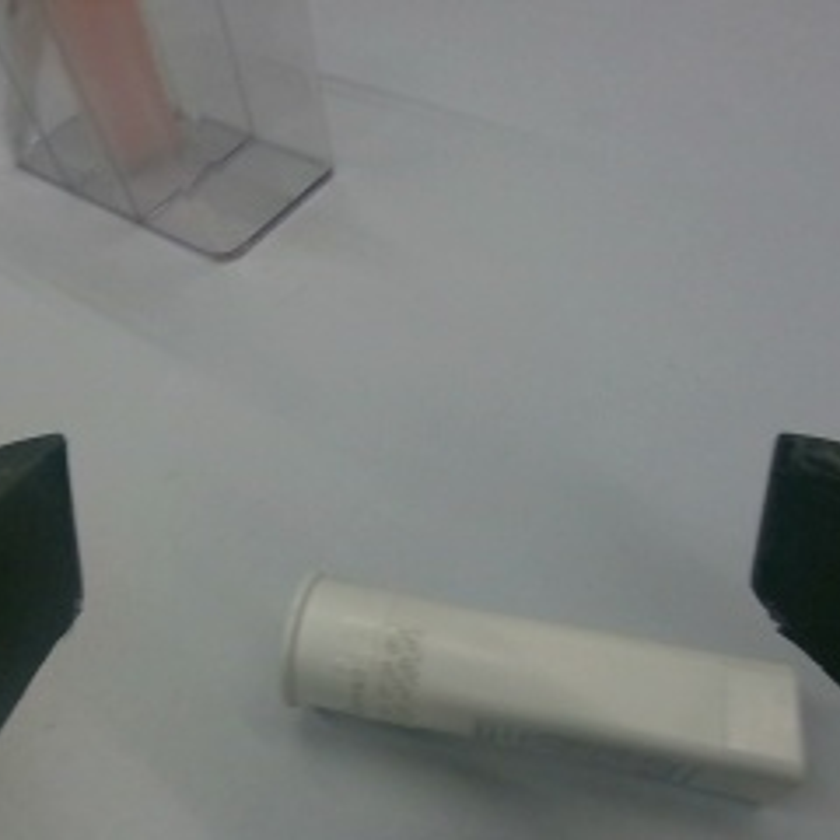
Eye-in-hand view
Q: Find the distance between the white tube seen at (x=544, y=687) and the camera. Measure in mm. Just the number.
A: 129
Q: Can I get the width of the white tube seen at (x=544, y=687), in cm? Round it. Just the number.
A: 2
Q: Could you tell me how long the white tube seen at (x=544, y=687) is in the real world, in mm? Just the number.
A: 86
